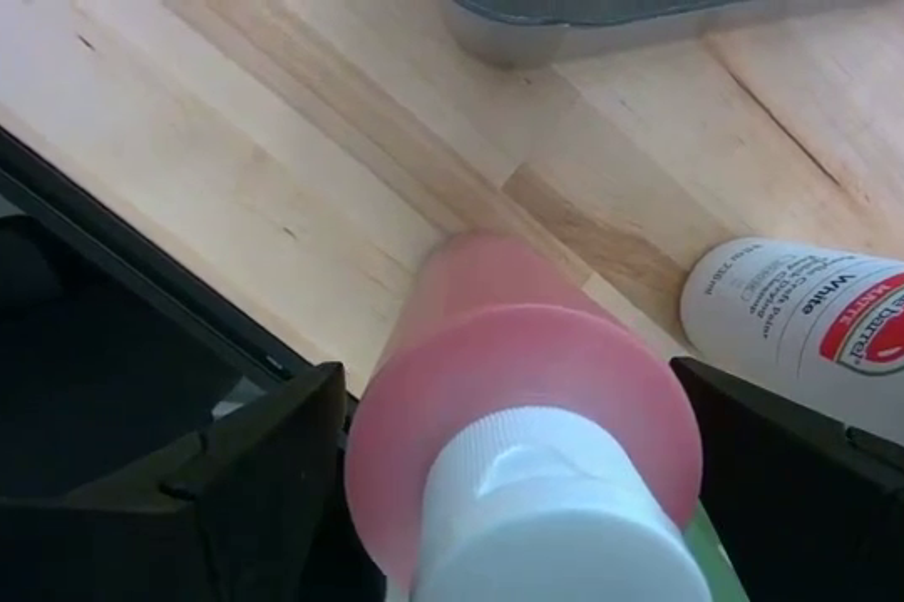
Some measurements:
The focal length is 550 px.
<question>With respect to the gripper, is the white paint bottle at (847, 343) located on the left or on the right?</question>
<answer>right</answer>
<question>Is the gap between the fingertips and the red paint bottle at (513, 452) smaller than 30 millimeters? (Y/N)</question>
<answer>N</answer>
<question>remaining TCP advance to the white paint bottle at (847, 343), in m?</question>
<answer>0.013 meters</answer>
